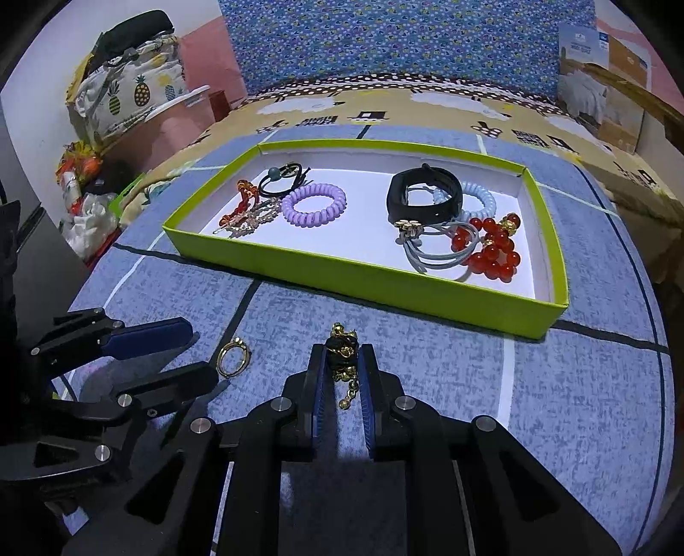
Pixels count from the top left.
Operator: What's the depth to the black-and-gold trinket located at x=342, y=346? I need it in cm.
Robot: 12.1 centimetres
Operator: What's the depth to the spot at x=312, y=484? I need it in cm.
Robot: 9.0 centimetres
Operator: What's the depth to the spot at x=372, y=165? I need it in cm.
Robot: 22.9 centimetres
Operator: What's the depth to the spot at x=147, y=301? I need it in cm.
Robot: 17.2 centimetres
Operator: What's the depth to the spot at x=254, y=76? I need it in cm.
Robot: 103.5 centimetres
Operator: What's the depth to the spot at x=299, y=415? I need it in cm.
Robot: 7.4 centimetres
